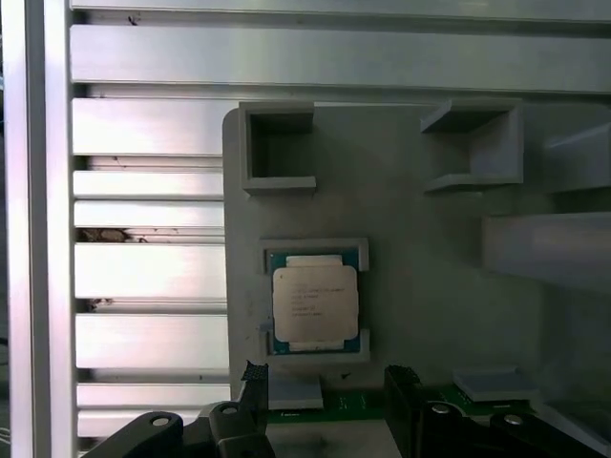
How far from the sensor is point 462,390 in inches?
7.92

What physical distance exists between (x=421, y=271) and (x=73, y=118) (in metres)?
0.209

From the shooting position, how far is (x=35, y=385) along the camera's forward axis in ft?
0.692

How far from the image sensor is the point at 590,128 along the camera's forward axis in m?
0.208

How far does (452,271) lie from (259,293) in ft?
0.352

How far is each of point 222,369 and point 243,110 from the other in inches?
5.54

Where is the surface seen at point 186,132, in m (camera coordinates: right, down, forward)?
(-0.065, -0.057, 0.208)

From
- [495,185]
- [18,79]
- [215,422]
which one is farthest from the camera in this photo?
[18,79]

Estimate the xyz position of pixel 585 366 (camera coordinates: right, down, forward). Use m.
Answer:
(0.161, 0.076, 0.214)

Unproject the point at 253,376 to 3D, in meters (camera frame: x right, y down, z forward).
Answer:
(-0.019, 0.053, 0.142)

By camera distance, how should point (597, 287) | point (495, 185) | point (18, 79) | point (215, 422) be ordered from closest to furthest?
1. point (215, 422)
2. point (597, 287)
3. point (495, 185)
4. point (18, 79)

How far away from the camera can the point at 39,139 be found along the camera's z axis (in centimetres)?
20.7

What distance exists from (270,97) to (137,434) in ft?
0.567

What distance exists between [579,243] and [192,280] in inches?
7.12

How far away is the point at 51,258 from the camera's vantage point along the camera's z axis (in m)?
0.209

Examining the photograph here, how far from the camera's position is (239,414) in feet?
0.367

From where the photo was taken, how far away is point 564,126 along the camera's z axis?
0.678ft

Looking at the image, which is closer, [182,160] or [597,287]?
[597,287]

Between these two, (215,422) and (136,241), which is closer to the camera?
(215,422)

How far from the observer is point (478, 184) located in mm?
171

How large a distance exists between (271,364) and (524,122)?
192 mm

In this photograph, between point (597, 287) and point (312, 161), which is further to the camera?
point (312, 161)

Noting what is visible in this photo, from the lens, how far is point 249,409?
4.58 inches
